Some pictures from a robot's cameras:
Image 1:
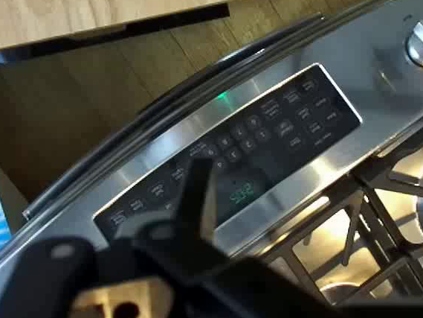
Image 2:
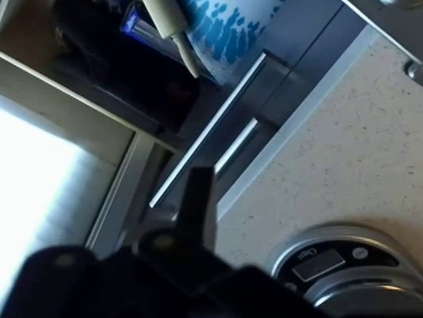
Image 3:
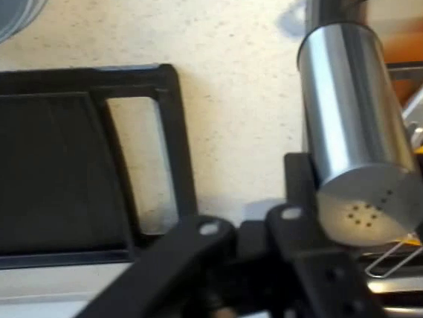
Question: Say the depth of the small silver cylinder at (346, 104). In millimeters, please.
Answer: 158mm

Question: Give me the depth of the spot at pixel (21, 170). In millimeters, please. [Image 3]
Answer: 491mm

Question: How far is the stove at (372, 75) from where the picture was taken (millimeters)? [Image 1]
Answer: 599mm

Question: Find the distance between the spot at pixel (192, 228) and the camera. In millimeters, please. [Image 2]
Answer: 128mm

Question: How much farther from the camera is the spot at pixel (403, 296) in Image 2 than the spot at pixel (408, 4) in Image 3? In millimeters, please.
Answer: 173mm

